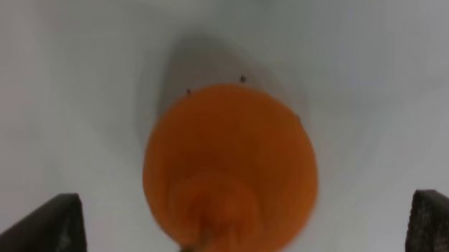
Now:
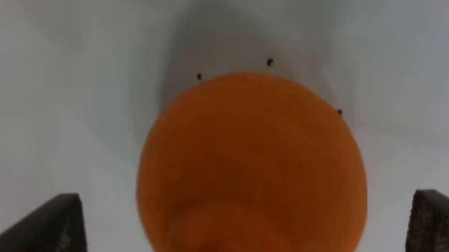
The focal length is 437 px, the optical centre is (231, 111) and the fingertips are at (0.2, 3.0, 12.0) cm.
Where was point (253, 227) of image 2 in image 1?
[232, 188]
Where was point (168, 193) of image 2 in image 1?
[168, 169]
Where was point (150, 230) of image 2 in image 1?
[153, 202]
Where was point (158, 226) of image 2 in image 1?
[161, 194]
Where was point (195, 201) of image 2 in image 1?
[189, 171]
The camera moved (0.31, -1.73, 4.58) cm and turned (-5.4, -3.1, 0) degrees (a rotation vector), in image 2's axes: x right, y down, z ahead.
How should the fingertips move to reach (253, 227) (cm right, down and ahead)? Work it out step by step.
Same point in image 1: (232, 188)
Lens distortion: small
Without the rotation = (232, 188) rotated by (5.4, 3.1, 0) degrees = (256, 146)
Disparity in y = 146 − 227 = -81 px
Pixels from centre = 146 − 111 = 35 px
Depth = (focal length × move down − pixels from centre × move ahead) / disparity = (437 × (-1.73) − 35 × 4.58) / (-81) = (-756.01 − 160.3) / (-81) = -916.31 / (-81) = 11.3 cm
Right of the camera = (x − centre x) × depth / focal length = (253 − 231) × 11.3 / 437 = 0.6 cm
Down from the camera = (y − centre y) × depth / focal length = (227 − 111) × 11.3 / 437 = 3.0 cm
From the fingertips = (right, down, depth) − fingertips = (0.6, 3.0, 11.3) − (0.2, 3.0, 12.0) = (0.4, 0.0, -0.7) cm
Would the fingertips close on that exact spot? yes
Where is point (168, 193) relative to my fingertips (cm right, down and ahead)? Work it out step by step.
Same point in image 1: (168, 169)
Lens distortion: small
Without the rotation = (168, 169) rotated by (5.4, 3.1, 0) degrees = (192, 127)
Disparity in y = 127 − 193 = -66 px
Pixels from centre = 127 − 111 = 16 px
Depth = (focal length × move down − pixels from centre × move ahead) / disparity = (437 × (-1.73) − 16 × 4.58) / (-66) = (-756.01 − 73.28) / (-66) = -829.29 / (-66) = 12.6 cm
Right of the camera = (x − centre x) × depth / focal length = (168 − 231) × 12.6 / 437 = -1.8 cm
Down from the camera = (y − centre y) × depth / focal length = (193 − 111) × 12.6 / 437 = 2.4 cm
From the fingertips = (right, down, depth) − fingertips = (-1.8, 2.4, 12.6) − (0.2, 3.0, 12.0) = (-2.0, -0.6, 0.6) cm
Would the fingertips close on that exact spot? maybe
